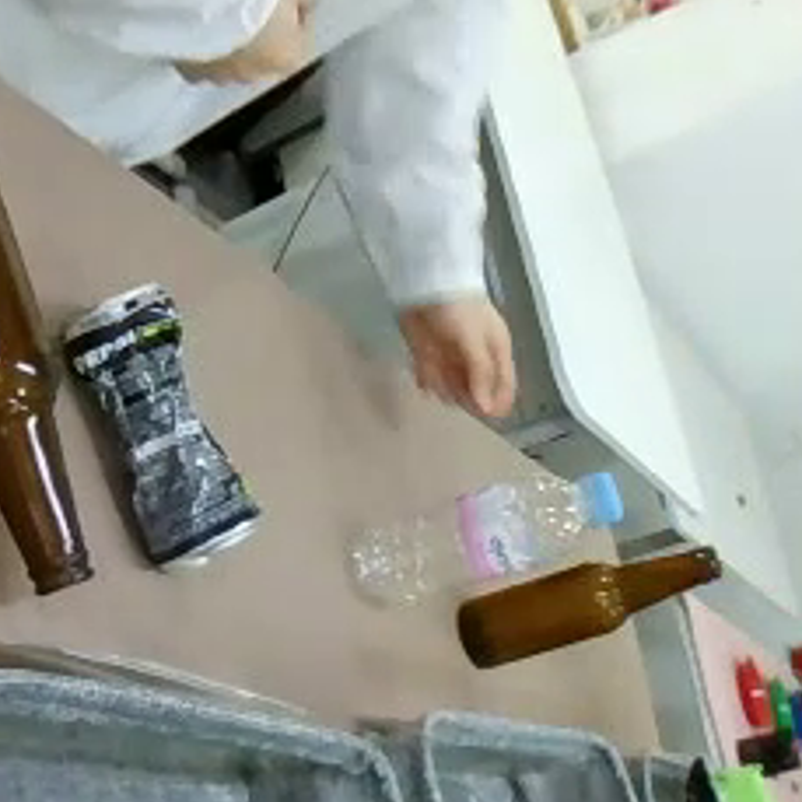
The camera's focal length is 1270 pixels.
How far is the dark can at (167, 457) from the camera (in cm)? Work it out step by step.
Real span ≈ 12.7 cm
Edge pixels: (105, 305), (208, 558)
Apparent span = √((208 - 105)² + (558 - 305)²) = 273 px
Depth = focal length × real span / apparent span = 1270 × 12.7 / 273 = 59.1 cm
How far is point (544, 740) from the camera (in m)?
0.751
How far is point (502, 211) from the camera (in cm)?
168.9
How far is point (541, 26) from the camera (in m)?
2.345
